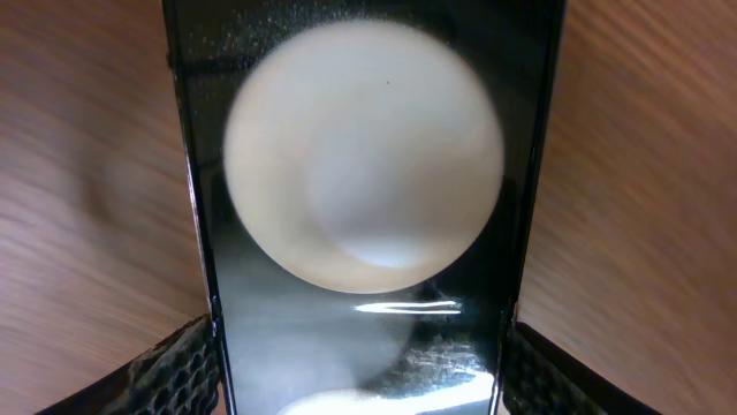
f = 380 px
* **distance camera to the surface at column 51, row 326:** 99 mm.
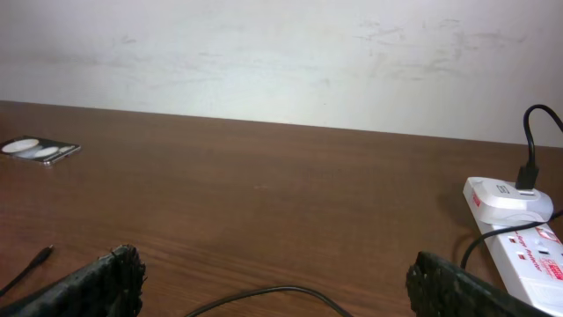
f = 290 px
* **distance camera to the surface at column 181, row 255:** 317 mm.
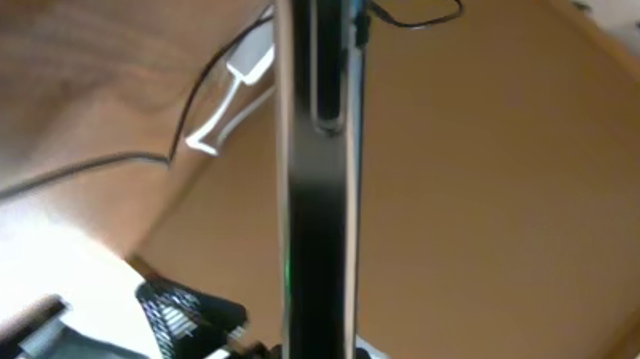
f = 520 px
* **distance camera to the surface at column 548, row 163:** 872 mm.
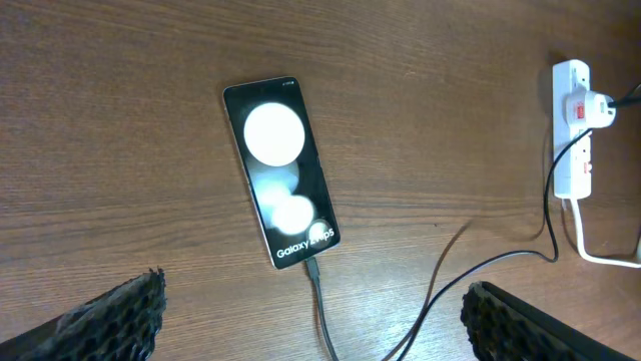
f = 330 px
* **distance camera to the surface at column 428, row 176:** 380 mm.
